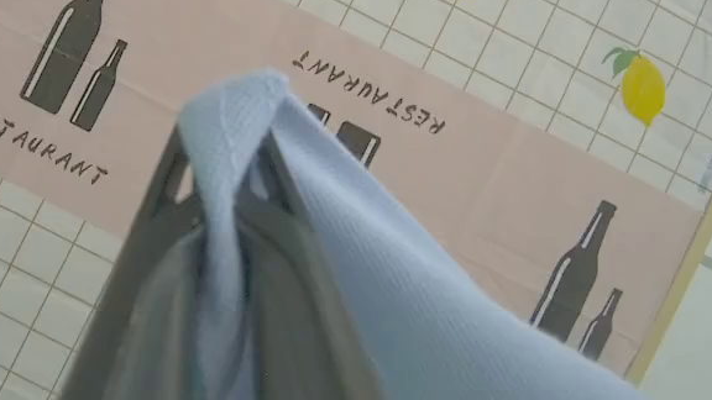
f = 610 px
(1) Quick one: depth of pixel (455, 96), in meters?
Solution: 0.704
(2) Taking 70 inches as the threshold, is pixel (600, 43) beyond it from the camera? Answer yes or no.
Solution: No
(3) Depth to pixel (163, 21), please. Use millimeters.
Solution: 605
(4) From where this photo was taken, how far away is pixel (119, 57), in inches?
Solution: 23.5
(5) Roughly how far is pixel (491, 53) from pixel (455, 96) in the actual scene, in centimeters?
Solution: 6.3
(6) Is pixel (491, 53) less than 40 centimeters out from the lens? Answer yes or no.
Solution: No
